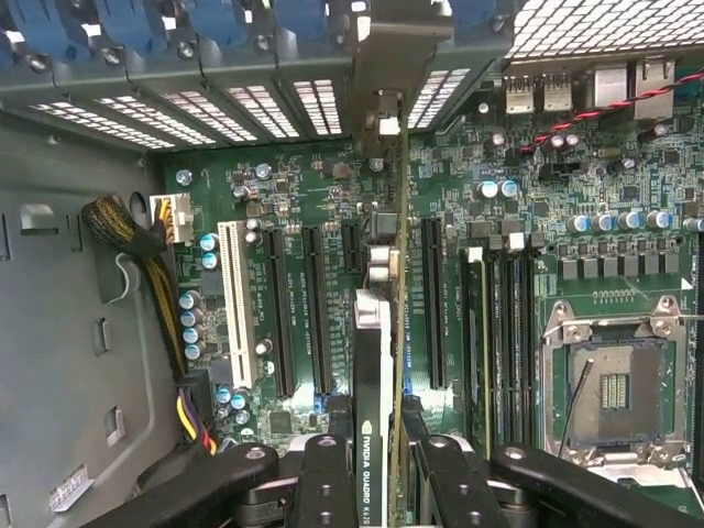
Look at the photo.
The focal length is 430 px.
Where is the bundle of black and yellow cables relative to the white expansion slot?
The cable bundle is to the left of the white expansion slot.
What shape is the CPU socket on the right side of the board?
Roughly square
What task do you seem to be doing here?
Installing or removing a graphics card
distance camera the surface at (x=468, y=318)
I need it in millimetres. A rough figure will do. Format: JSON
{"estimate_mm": 228}
